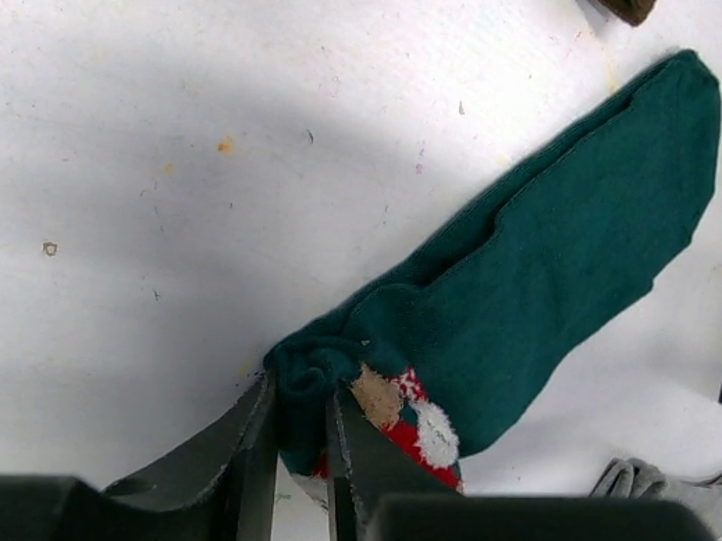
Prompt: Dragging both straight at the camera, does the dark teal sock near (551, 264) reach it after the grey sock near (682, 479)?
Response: No.

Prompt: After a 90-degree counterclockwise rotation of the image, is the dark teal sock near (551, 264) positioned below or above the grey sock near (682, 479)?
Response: Below.

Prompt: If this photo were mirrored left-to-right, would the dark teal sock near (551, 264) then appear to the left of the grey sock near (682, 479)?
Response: No.

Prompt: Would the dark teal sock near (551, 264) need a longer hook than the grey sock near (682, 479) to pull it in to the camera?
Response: No.

